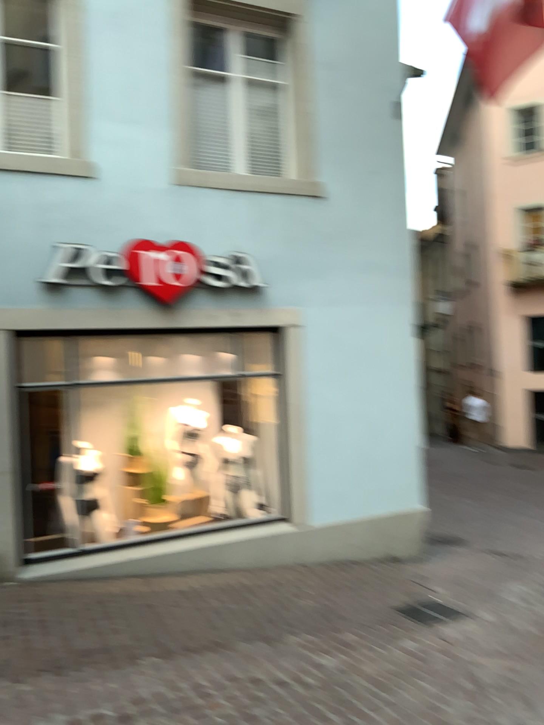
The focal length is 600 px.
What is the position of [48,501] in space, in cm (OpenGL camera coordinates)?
(-173, -114, -469)

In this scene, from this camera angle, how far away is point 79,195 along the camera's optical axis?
4.78 metres

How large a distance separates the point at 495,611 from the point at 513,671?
109 centimetres

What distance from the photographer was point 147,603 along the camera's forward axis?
167 inches

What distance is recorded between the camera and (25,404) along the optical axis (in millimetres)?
4574

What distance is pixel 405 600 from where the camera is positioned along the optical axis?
482 centimetres

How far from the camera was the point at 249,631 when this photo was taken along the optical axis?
12.9 feet

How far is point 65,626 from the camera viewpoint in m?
3.75

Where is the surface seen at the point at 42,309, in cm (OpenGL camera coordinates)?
(-174, 35, -461)

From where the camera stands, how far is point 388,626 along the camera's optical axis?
13.9ft

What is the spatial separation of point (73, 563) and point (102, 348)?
1.70 meters

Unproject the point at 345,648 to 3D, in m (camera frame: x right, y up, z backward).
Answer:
(0.47, -1.84, -3.79)

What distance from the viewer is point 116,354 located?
496 cm

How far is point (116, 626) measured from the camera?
3.82m
